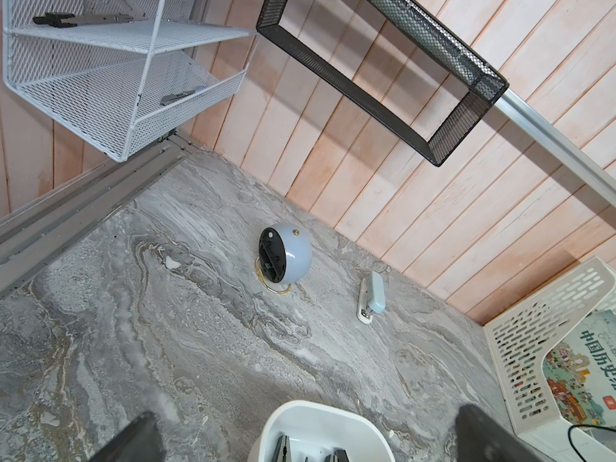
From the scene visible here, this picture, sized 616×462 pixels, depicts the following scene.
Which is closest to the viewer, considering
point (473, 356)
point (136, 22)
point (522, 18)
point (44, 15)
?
point (44, 15)

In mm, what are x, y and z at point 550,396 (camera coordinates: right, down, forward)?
(429, 275, 522)

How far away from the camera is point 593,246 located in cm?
62.1

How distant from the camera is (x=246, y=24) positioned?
0.559 meters

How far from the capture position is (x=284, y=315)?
0.458 metres

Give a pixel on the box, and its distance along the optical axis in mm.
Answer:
(323,408), 322 mm

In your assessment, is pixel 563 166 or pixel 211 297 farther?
pixel 563 166

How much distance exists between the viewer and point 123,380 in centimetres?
30.1

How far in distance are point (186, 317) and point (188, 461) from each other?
14.8 cm

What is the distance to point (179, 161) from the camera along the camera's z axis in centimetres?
58.4

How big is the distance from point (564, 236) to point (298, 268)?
577 mm

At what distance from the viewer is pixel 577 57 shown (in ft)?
1.603

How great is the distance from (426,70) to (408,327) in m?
0.441

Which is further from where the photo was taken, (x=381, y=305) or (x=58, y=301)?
(x=381, y=305)

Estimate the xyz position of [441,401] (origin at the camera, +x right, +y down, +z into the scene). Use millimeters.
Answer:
(228, 273, 503)

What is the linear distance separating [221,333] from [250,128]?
0.417m

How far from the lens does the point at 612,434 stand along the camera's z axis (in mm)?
501

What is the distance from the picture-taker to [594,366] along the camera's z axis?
528 mm
